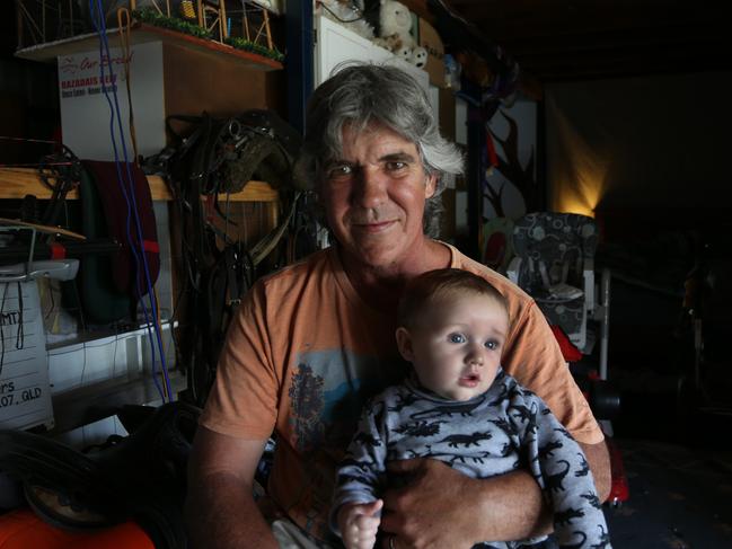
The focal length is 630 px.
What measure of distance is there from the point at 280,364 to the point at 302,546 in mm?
358

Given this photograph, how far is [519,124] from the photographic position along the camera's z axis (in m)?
7.88

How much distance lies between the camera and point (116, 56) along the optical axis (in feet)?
8.58

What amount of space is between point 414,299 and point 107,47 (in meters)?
1.92

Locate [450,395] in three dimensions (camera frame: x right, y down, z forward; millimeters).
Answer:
(158, 225, 1176)

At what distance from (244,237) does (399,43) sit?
1677 millimetres

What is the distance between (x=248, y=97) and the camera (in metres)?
3.07

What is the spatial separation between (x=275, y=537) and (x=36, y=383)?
1.22 m

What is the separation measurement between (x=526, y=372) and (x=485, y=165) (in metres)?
5.21

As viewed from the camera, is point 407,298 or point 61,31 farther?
point 61,31

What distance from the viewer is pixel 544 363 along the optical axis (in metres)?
1.25

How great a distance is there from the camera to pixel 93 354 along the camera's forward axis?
7.75 feet

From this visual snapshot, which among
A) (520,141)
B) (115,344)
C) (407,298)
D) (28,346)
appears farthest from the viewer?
(520,141)

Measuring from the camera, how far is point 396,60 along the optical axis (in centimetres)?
372

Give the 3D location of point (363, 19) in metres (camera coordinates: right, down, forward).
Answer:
(-0.01, -1.45, 3.58)

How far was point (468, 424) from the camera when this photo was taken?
3.80 ft

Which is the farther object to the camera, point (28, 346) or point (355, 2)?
point (355, 2)

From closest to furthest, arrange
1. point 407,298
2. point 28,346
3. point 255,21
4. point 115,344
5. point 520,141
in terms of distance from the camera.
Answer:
1. point 407,298
2. point 28,346
3. point 115,344
4. point 255,21
5. point 520,141

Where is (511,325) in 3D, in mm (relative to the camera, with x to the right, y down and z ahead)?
(292, 102, 1268)

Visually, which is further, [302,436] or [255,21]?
[255,21]

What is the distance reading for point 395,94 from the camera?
1246mm

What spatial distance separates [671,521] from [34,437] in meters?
2.48

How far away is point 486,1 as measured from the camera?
4547 millimetres
